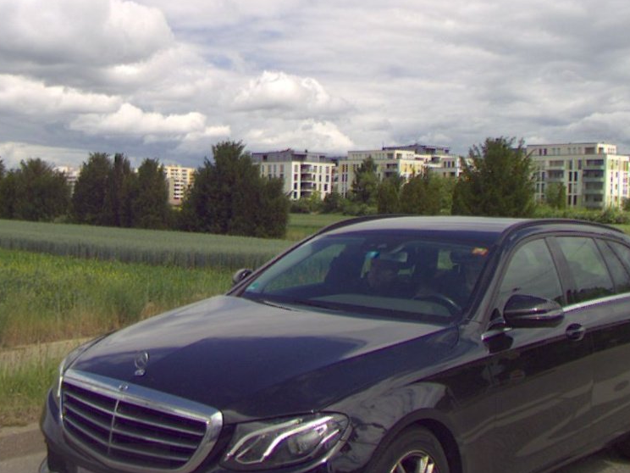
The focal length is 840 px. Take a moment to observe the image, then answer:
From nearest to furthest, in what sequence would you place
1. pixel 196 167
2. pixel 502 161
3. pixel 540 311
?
pixel 540 311 < pixel 502 161 < pixel 196 167

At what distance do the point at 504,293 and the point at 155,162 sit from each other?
1962 inches

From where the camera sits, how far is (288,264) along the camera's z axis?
5293mm

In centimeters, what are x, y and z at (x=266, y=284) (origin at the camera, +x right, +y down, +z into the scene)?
(-30, 28, 518)

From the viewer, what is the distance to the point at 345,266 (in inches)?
225

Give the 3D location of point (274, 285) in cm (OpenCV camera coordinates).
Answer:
(-26, 28, 524)

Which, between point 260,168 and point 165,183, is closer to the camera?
point 260,168

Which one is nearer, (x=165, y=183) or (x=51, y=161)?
(x=165, y=183)

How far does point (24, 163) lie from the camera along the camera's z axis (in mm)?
61590

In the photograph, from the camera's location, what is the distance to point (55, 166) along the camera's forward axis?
6294 centimetres

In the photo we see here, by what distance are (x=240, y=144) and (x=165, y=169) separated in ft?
24.1

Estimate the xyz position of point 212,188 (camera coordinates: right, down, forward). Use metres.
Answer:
(-5.77, -2.60, 47.63)

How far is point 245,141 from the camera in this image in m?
48.5

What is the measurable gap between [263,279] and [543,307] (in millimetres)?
1584

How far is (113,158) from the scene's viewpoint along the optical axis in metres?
55.3

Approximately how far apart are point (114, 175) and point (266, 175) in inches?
524

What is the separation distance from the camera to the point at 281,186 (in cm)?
4628

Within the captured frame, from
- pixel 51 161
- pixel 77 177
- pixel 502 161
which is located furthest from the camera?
pixel 51 161

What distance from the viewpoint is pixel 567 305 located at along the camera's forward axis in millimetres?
4367

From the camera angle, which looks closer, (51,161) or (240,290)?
(240,290)

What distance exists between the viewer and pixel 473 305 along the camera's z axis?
4.40m

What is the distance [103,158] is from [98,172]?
1016 millimetres

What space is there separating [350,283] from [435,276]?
3.70 ft
